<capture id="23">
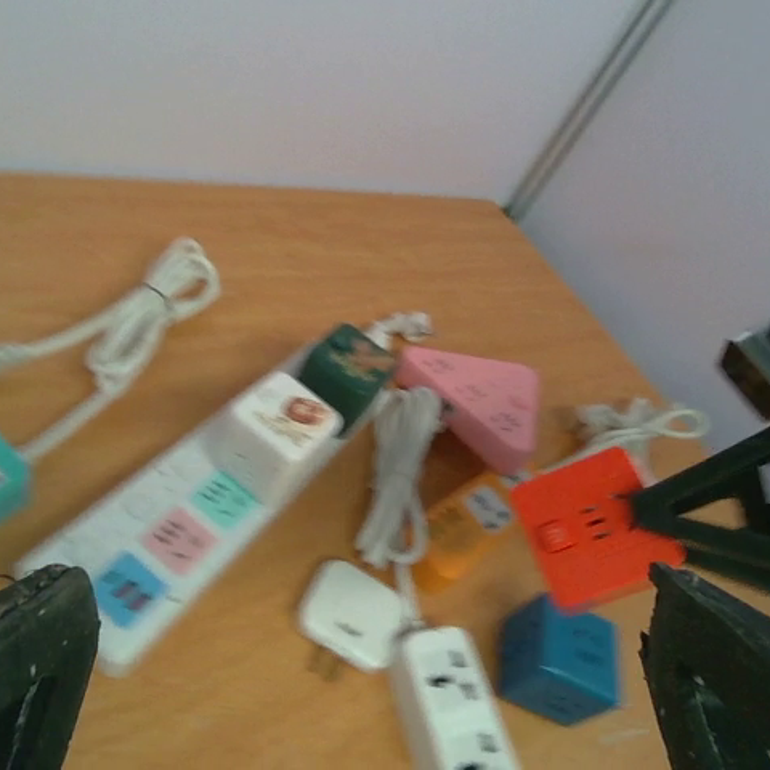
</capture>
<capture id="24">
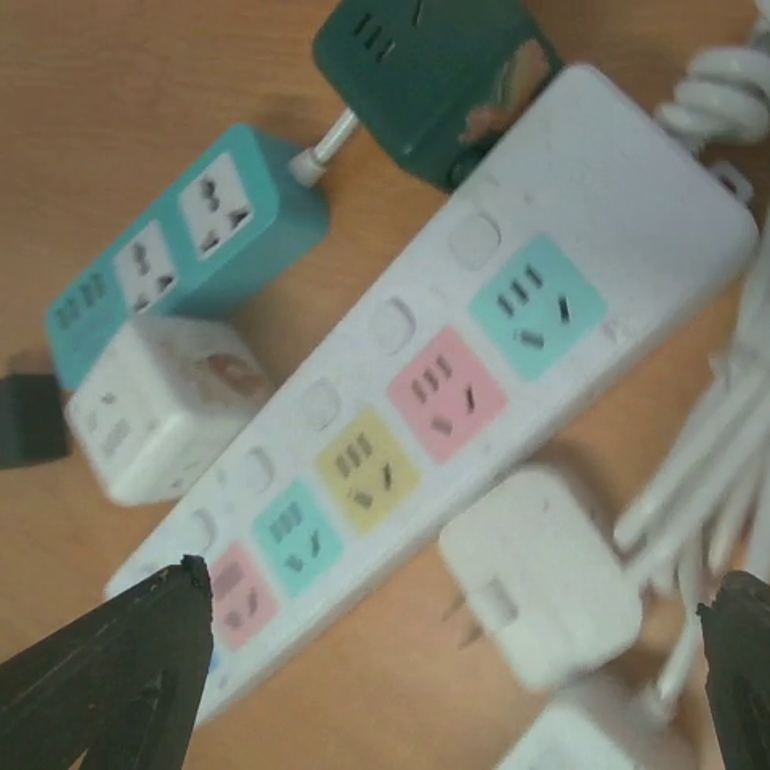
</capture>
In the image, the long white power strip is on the right.
